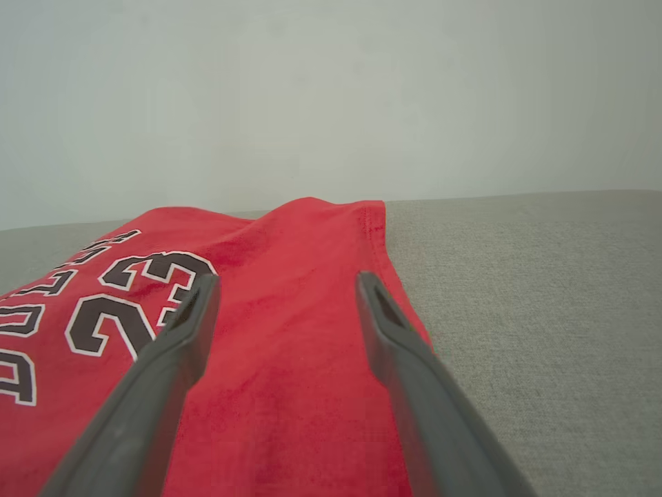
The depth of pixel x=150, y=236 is 270 millimetres.
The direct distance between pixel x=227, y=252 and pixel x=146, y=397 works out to 216 millimetres.
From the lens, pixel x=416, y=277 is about 258 millimetres away.
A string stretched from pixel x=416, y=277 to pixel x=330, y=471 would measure 155 millimetres.
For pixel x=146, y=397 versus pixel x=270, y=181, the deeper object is pixel x=270, y=181.
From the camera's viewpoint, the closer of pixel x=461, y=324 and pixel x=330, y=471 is pixel x=330, y=471.
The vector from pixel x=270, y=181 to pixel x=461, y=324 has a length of 436 millimetres.
